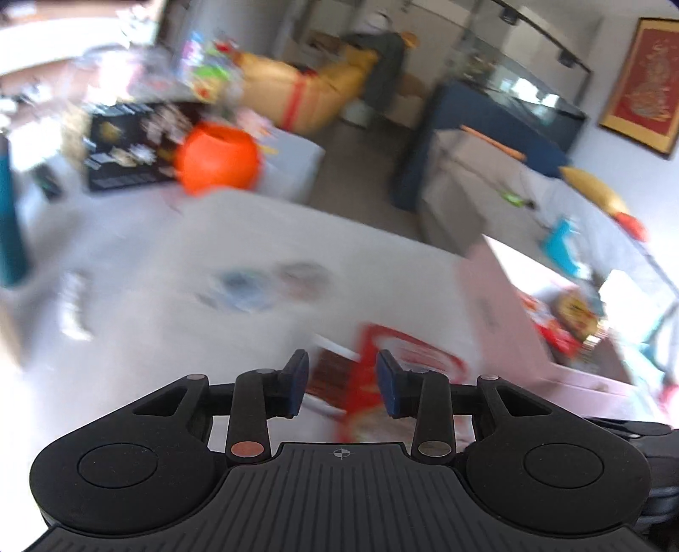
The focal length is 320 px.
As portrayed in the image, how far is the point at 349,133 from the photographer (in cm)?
319.6

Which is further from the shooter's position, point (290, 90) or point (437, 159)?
point (437, 159)

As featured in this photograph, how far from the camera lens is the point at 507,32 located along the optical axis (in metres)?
2.181

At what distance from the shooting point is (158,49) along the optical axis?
43.9cm

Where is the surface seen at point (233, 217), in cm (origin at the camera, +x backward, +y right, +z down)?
(-31.2, -11.1, -6.5)

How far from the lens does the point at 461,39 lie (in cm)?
146.4

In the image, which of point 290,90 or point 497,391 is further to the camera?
point 290,90

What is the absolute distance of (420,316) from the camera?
30.0 cm

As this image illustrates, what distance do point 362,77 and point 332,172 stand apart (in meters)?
0.694

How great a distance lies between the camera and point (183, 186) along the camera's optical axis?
488 millimetres

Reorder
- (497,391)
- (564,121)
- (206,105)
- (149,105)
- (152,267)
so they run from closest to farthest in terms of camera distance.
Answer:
(497,391) → (152,267) → (149,105) → (206,105) → (564,121)

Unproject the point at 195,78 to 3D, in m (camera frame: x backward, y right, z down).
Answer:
(-0.465, -0.274, -0.380)

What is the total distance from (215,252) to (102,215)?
1.045ft

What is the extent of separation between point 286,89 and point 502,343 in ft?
5.269

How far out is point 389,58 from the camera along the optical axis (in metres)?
1.418

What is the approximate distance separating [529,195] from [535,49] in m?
2.226

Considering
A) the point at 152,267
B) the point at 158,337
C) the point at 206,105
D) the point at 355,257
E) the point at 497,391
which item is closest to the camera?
the point at 497,391

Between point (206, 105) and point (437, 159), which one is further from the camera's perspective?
point (437, 159)

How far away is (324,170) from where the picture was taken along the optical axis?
2.043 meters

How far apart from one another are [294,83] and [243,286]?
1552mm

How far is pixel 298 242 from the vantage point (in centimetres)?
31.8

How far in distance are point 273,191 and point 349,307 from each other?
469 millimetres

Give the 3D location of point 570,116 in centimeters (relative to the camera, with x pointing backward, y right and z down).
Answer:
(-152.6, 156.0, -111.4)
